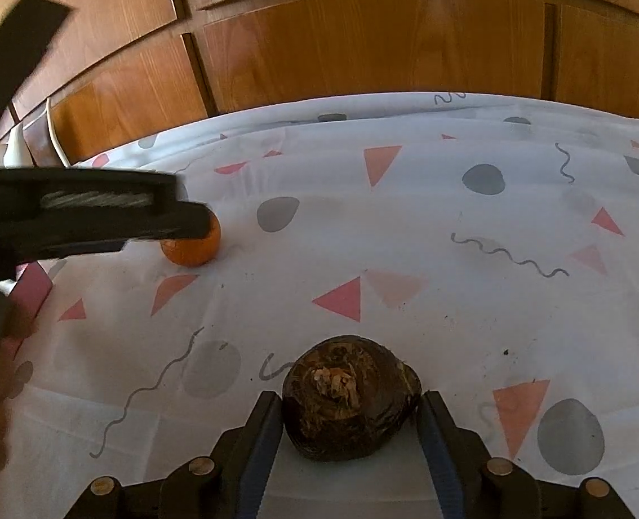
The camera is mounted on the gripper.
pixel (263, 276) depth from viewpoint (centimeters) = 18
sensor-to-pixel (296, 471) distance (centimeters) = 10
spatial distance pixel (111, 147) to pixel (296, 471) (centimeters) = 49
